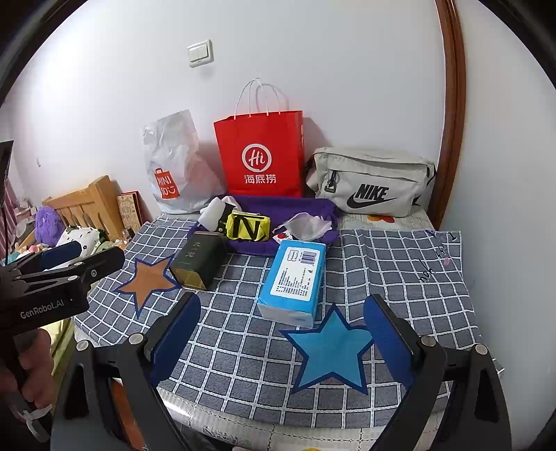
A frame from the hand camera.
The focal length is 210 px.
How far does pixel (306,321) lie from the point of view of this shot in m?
Roughly 0.324 metres.
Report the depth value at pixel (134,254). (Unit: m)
Close to 0.512 metres.
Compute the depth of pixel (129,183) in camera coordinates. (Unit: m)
Pixel (129,183) sits about 0.831 metres away.
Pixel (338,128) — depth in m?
Estimated at 0.585 metres.
